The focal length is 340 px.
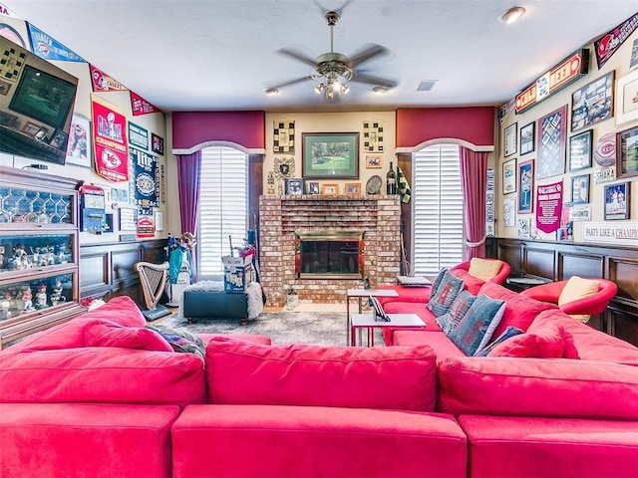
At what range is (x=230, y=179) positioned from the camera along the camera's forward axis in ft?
17.8

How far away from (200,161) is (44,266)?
9.83 ft

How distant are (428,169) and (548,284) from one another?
95.0 inches

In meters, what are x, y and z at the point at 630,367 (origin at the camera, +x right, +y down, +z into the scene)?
(1.09, 0.45, 1.18)

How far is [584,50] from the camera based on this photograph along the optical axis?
11.0 feet

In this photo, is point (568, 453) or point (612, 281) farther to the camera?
point (612, 281)

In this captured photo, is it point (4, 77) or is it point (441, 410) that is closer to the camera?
point (441, 410)

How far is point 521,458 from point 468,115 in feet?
16.8

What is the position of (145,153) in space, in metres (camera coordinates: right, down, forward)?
(-2.53, -1.24, 4.89)

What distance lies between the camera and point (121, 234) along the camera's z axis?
436 centimetres

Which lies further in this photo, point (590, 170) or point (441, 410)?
point (590, 170)

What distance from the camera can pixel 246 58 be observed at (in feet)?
11.7

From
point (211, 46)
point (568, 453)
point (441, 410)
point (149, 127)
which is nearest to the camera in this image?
point (568, 453)

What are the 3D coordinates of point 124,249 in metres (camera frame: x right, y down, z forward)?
(-2.52, 0.14, 4.34)

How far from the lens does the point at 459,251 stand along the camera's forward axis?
534cm

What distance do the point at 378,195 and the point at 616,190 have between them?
274 centimetres

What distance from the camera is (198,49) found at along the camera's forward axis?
3385 mm

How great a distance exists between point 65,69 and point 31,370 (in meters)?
3.53

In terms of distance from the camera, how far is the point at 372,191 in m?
5.22

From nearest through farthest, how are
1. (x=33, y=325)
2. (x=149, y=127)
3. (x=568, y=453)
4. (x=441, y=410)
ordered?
(x=568, y=453) < (x=441, y=410) < (x=33, y=325) < (x=149, y=127)

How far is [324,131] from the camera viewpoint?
525 centimetres

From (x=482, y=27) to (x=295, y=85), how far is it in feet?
7.05

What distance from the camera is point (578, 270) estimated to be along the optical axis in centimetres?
354
